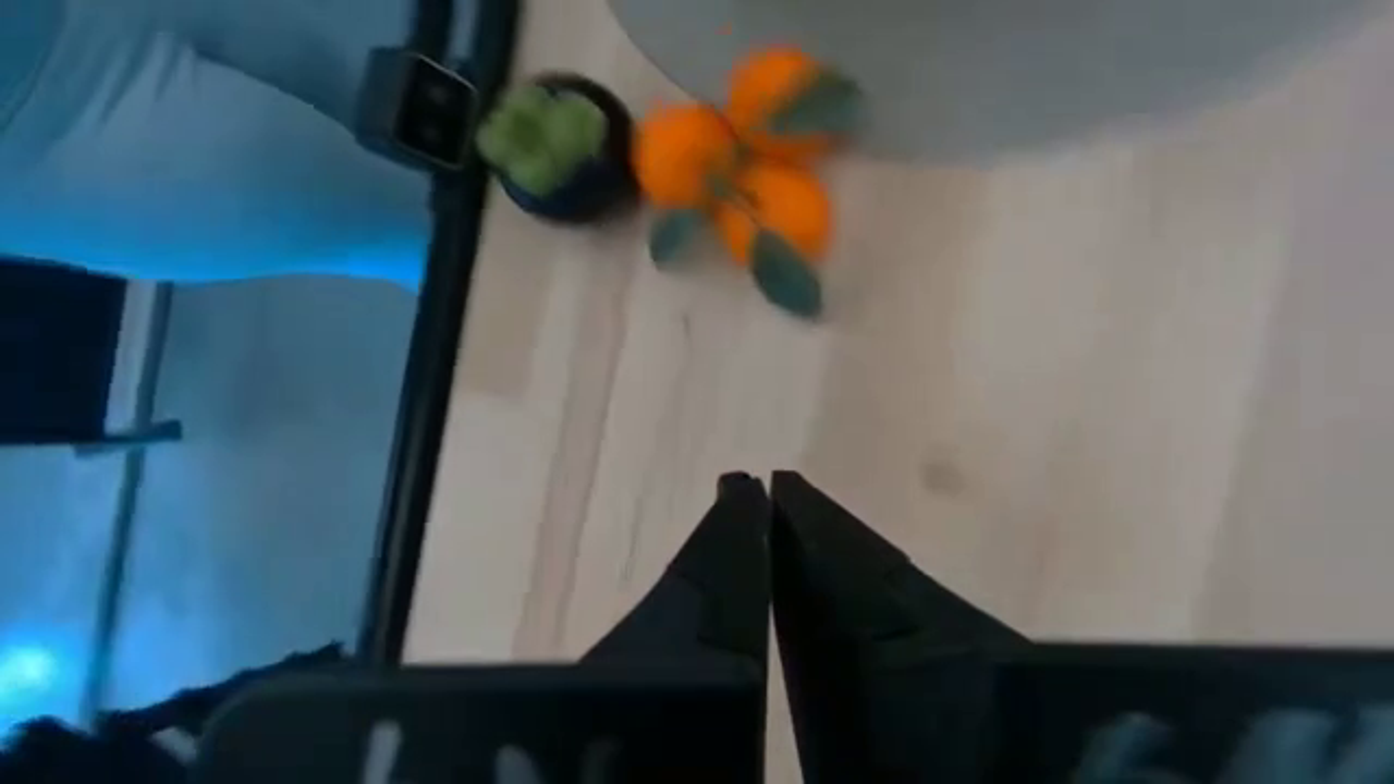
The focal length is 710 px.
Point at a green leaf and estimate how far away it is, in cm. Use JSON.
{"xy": [780, 271], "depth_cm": 27.0}
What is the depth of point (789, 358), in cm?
29.0
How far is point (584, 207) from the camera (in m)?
0.292
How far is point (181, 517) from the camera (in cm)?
182.1
